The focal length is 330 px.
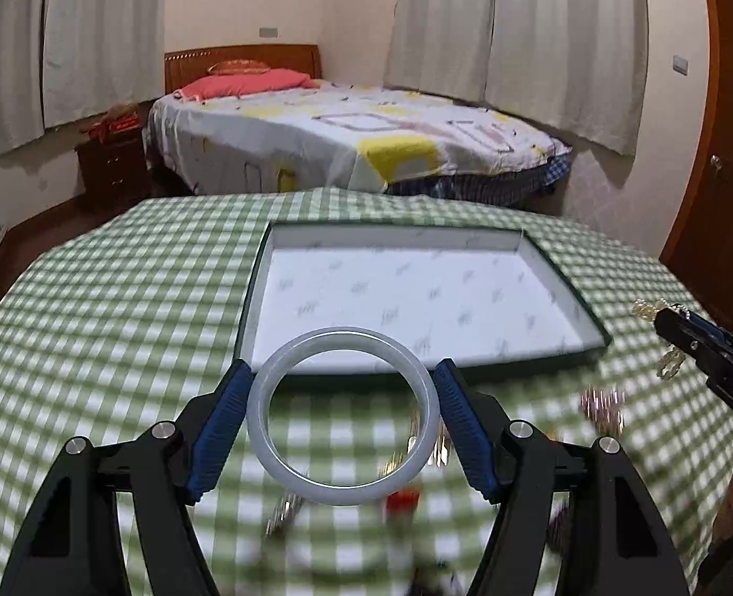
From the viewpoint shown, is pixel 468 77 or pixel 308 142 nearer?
pixel 308 142

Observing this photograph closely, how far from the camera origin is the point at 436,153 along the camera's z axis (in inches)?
25.74

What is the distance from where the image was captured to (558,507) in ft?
0.53

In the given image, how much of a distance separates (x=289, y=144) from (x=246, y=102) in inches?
35.11

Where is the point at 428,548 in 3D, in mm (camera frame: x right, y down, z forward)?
(39, 147, 148)

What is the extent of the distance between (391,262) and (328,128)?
43.7cm

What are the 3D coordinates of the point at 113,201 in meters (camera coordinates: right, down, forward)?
(-1.577, -0.589, 1.524)

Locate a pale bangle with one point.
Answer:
[341, 415]

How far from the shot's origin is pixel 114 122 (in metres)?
1.31

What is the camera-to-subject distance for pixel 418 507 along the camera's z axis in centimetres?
16.9

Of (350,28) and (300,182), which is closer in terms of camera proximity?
(300,182)

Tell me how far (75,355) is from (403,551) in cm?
31.6

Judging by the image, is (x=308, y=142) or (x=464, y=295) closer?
(x=464, y=295)

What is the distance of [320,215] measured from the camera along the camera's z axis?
0.44 m

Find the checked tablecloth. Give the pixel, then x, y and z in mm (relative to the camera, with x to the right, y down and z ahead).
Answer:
(106, 312), at (-270, 18, 261)

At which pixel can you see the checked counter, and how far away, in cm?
(132, 312), 26.8 cm

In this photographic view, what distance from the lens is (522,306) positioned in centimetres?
32.6

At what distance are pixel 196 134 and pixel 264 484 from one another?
132.1 cm

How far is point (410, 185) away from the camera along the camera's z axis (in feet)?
2.13

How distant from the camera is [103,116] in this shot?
4.434ft
